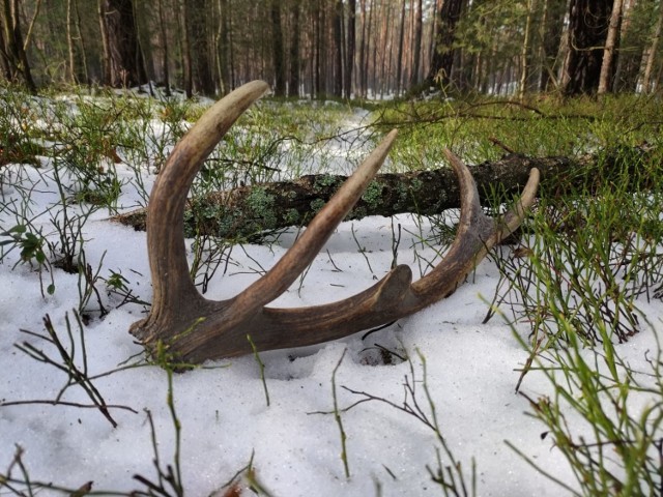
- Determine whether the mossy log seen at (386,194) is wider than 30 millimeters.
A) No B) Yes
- B
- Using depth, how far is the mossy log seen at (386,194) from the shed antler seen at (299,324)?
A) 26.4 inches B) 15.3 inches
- B
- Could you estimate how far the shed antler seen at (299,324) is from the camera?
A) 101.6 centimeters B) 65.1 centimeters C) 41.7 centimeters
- B
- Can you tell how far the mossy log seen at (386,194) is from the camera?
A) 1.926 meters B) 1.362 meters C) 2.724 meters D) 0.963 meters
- D
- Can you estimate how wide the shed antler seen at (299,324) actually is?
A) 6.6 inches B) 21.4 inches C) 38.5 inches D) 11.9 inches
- D
